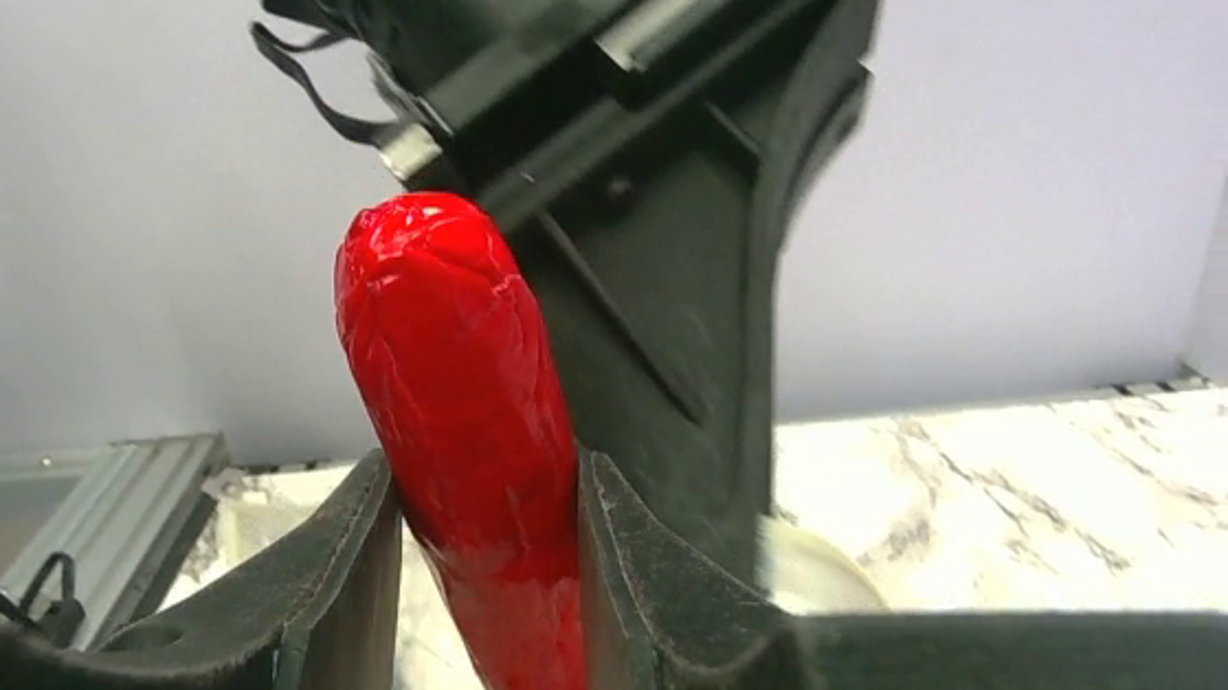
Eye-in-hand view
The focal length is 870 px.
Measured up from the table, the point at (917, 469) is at 0.0 cm.
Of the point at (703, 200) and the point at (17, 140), the point at (17, 140) is lower.
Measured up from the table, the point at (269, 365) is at 5.7 cm.
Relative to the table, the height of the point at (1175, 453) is 0.0 cm.
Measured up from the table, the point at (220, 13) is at 30.7 cm.
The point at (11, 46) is 30.4 cm above the table.
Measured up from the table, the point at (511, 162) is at 29.7 cm.
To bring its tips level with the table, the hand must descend 25.2 cm.
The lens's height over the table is 33.6 cm.
